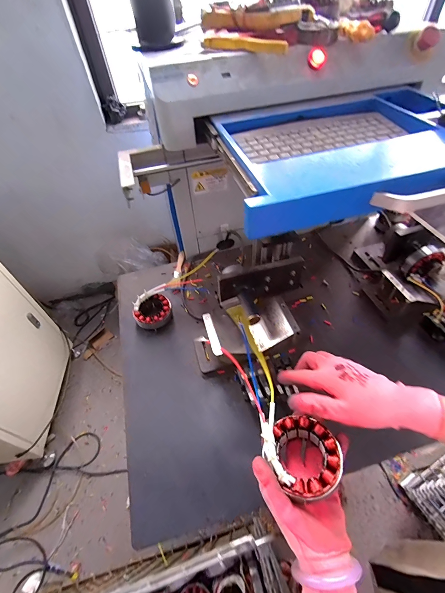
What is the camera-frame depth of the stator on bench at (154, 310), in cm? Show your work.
Opposite edges: (133, 318), (170, 302)
Actual size across the line of sight ≈ 9.7 cm
Apparent size = √((170 - 133)² + (318 - 302)²) = 40 px
Focal length ≈ 280 px
Distance from the camera = focal length · actual size / apparent size = 280 · 9.7 / 40 = 67.9 cm
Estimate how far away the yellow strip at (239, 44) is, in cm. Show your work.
Opposite edges: (202, 41), (288, 45)
Actual size across the line of sight ≈ 15.1 cm
Apparent size = √((288 - 202)² + (45 - 41)²) = 86 px
Distance from the camera = focal length · actual size / apparent size = 280 · 15.1 / 86 = 49.2 cm
